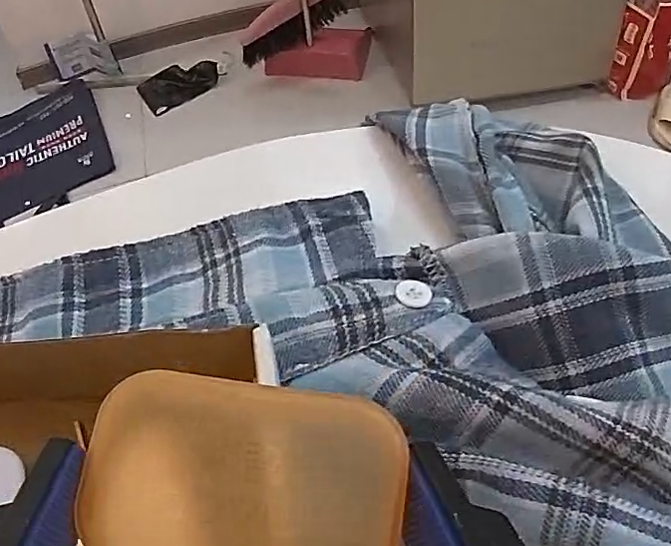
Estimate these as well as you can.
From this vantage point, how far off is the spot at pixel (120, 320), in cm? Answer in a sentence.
In camera coordinates, the spot at pixel (120, 320) has a depth of 22.3 cm.
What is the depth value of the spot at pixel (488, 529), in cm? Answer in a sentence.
Relative to the camera, the spot at pixel (488, 529) sits at a depth of 8.5 cm.
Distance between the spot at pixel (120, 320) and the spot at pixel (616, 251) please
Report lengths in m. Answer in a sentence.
The vector from the spot at pixel (120, 320) to the spot at pixel (616, 251) has a length of 0.180 m.
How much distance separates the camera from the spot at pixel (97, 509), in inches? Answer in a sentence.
The distance from the camera to the spot at pixel (97, 509) is 3.9 in.
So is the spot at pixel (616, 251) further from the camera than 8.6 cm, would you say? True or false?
true
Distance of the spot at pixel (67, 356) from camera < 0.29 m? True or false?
true
